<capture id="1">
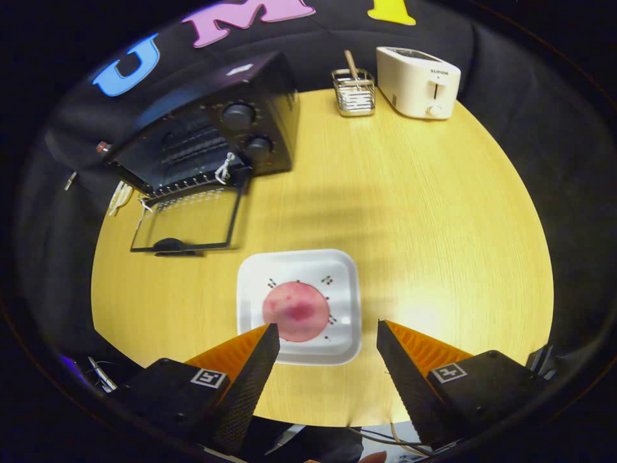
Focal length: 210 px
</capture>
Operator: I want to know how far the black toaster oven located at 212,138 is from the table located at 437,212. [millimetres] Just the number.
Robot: 447
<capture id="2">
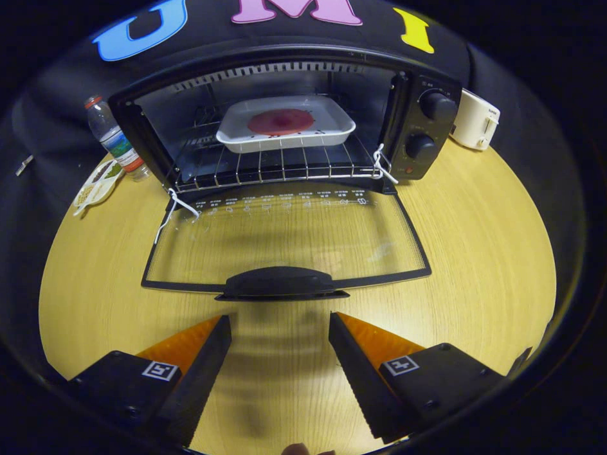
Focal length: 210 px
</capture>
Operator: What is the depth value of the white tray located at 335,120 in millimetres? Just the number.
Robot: 213
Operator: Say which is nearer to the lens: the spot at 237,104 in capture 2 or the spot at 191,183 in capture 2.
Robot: spot at 191,183 in capture 2
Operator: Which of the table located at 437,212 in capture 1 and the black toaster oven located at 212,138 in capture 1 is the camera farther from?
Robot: black toaster oven
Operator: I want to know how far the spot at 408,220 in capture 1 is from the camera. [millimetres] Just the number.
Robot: 256
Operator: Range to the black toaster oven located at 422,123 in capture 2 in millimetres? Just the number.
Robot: 164
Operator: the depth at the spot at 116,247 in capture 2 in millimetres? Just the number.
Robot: 213
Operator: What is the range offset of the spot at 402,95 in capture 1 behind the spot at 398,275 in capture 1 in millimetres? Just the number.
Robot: 53
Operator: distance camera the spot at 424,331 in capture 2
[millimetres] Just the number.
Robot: 163
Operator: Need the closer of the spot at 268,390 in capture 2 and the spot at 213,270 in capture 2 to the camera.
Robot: spot at 268,390 in capture 2
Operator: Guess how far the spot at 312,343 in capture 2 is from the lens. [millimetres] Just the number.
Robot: 162
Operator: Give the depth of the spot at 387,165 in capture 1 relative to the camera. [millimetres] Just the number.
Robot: 297
